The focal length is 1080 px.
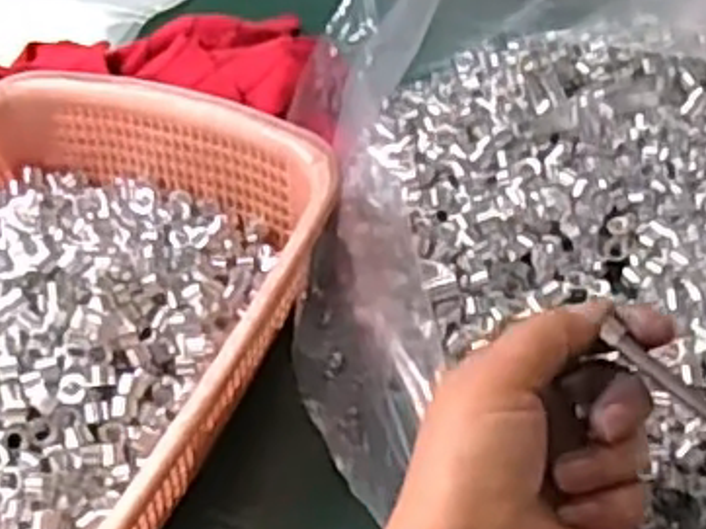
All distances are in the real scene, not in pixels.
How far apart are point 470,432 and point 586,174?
0.790 feet

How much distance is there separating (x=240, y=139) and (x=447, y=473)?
243mm

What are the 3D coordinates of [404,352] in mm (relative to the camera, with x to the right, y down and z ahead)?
(24, 41, 511)

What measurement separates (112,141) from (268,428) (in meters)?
0.192

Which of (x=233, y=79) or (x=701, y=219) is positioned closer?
(x=701, y=219)

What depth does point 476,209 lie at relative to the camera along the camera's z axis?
0.556m

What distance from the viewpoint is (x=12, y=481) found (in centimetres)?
44.3

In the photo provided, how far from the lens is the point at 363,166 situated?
59.3 cm

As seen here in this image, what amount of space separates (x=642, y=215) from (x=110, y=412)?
28.7 cm

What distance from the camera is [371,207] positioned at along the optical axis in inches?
22.47

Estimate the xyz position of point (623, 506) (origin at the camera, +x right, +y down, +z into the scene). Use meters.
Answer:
(0.097, 0.086, 0.392)

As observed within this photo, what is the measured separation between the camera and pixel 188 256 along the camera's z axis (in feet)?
1.712

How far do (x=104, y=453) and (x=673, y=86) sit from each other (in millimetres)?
359

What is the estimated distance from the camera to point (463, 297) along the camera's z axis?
52.3cm

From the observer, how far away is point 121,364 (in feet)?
1.571

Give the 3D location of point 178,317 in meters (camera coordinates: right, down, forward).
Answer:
(-0.081, 0.024, 0.500)

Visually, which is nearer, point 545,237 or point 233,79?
point 545,237

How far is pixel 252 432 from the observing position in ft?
1.624

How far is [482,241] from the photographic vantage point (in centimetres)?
54.1

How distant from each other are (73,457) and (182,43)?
27.5 centimetres
